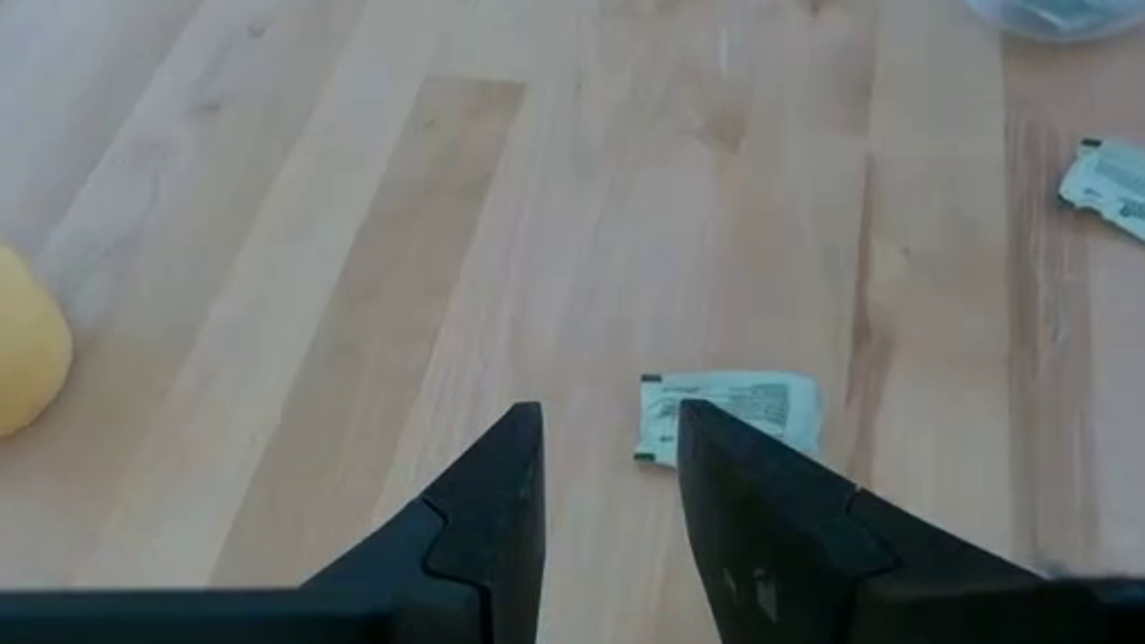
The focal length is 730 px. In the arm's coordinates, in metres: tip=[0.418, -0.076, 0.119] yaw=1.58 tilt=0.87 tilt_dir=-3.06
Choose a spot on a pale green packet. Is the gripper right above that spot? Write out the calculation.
Pale green packet: pixel (1143, 191)
Going straight down, the gripper lands at: (614, 567)
Gap right in the image ≈ 0.187 m
Gap up in the image ≈ 0.114 m
Image right, in the arm's axes = (cos(yaw), sin(yaw)) = (cos(1.58), sin(1.58)) = (-0.009, 1.000)
Image up, in the arm's axes = (-sin(yaw), cos(yaw)) = (-1.000, -0.009)
Move = gap right × image right + gap up × image up = 0.187 × (-0.009, 1.000) + 0.114 × (-1.000, -0.009) = (-0.116, 0.186) m
Goal = tip + move = (0.418, -0.076) + (-0.116, 0.186) = (0.302, 0.110) m
Distance to move = √((-0.116)² + 0.186²) = 0.219 m
Lined up (within 0.02 m)? 0.219 ≥ 0.02, so no
